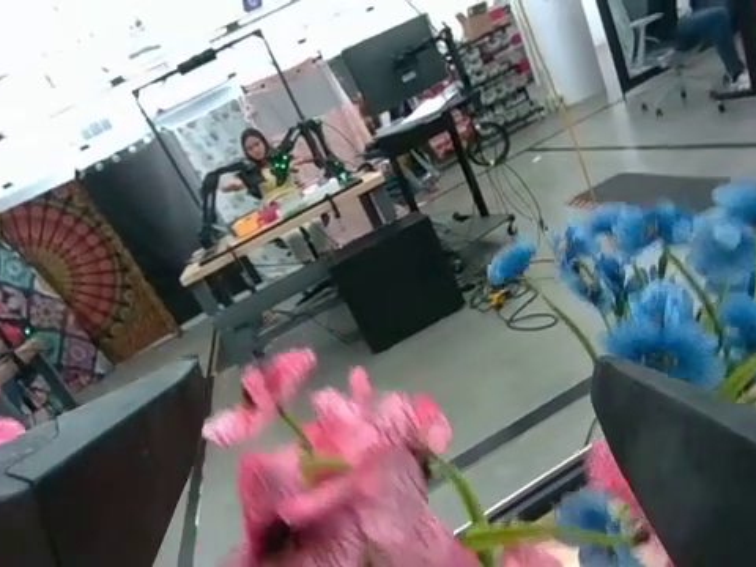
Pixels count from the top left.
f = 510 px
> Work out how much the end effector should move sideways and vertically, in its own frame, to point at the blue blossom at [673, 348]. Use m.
0.095 m right, 0.021 m down
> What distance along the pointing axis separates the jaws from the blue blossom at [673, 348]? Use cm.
5.6 cm
